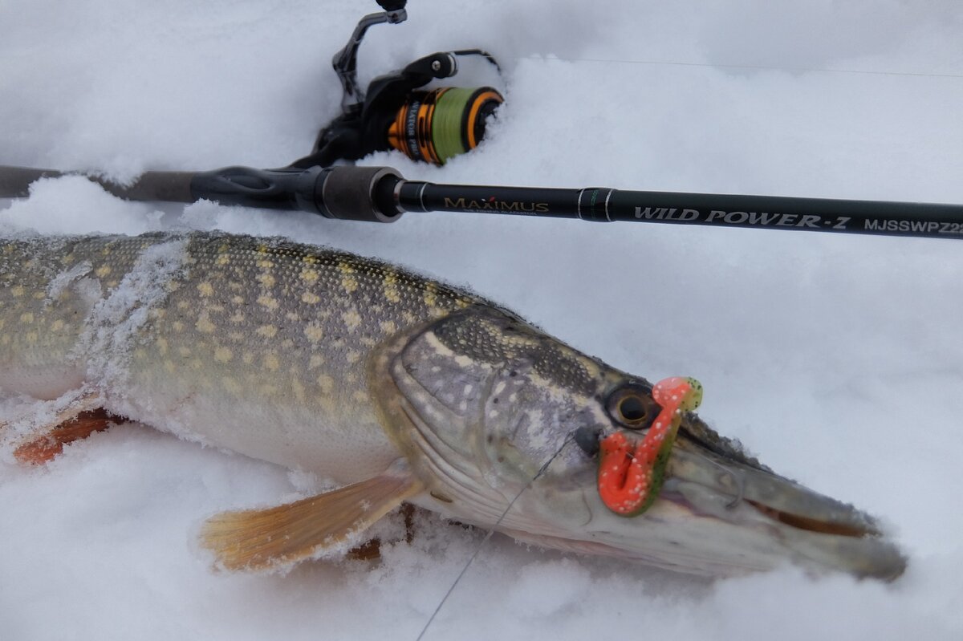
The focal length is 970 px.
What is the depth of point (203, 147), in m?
0.52
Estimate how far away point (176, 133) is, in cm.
51.6
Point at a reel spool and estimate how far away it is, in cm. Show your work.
Location: (442, 122)
Opposite edges: (389, 143), (502, 98)
Size in the image = √((502 − 389)² + (143 − 98)²) = 122 px
Physical size ≈ 6.0 cm
Depth = focal length × physical size / size in the image = 970 × 6.0 / 122 = 47.7 cm
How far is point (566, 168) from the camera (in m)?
0.46
